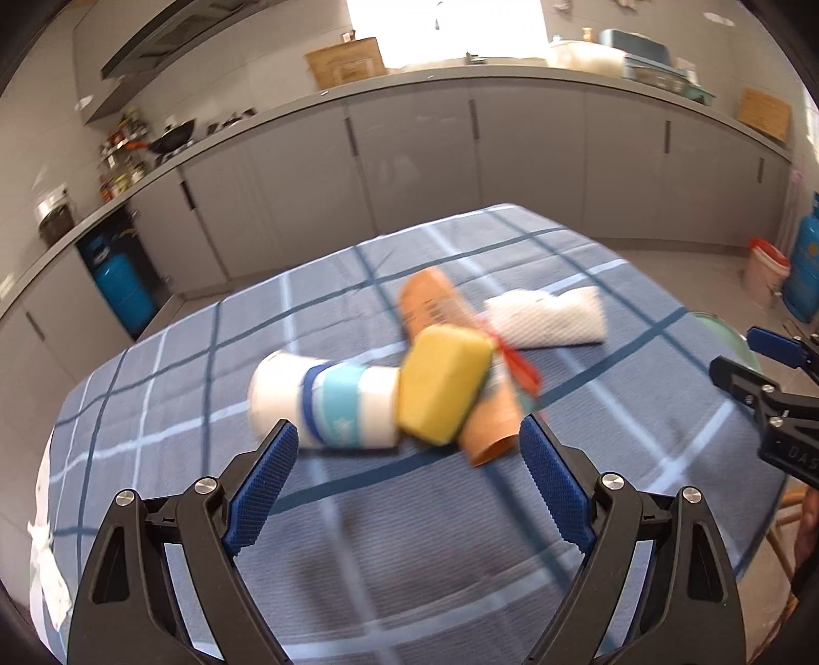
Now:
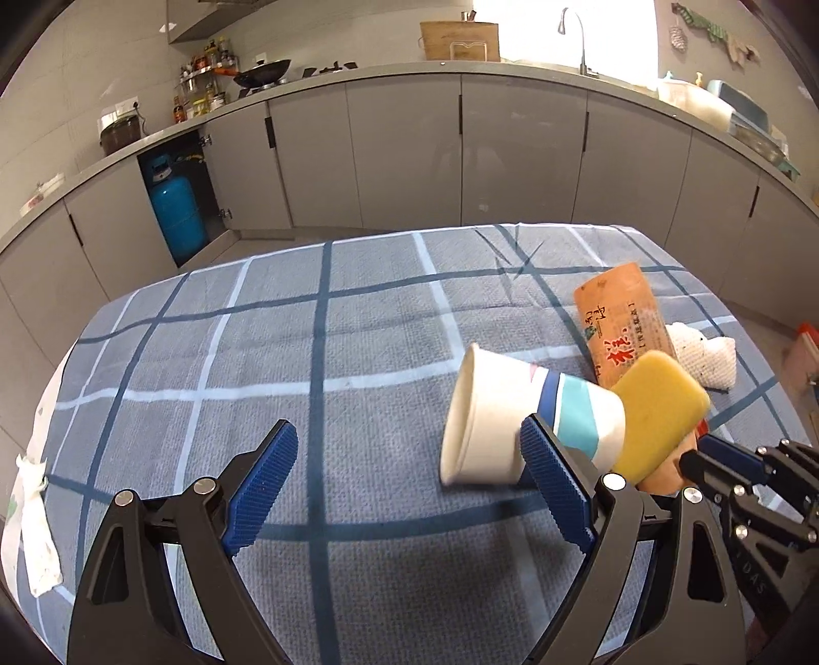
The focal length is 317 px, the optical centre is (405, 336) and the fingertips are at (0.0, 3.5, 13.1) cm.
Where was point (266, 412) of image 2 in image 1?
[179, 444]
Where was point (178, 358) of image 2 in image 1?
[124, 420]
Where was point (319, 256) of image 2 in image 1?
[212, 316]
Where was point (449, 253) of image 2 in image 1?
[305, 287]
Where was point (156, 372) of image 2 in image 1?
[112, 433]
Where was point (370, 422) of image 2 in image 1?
[238, 438]
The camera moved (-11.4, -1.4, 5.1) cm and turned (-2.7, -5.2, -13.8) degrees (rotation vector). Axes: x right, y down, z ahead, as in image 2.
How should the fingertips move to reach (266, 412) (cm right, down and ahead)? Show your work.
Match in image 1: (179, 444)
Lens distortion: too large to triangulate
Estimated depth ≈ 20.2 cm
Right of the camera ≈ -9.7 cm
Down from the camera ≈ 5.3 cm
Offset = (right, down, depth) - fingertips = (-9.7, 5.3, 20.2) - (0.0, 3.5, 13.1) = (-9.7, 1.8, 7.1) cm
Between the fingers? no
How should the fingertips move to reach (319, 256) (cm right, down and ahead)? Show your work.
Match in image 1: (212, 316)
Lens distortion: too large to triangulate
Estimated depth ≈ 34.1 cm
Right of the camera ≈ -9.7 cm
Down from the camera ≈ -9.0 cm
Offset = (right, down, depth) - fingertips = (-9.7, -9.0, 34.1) - (0.0, 3.5, 13.1) = (-9.7, -12.5, 21.0) cm
Between the fingers? no
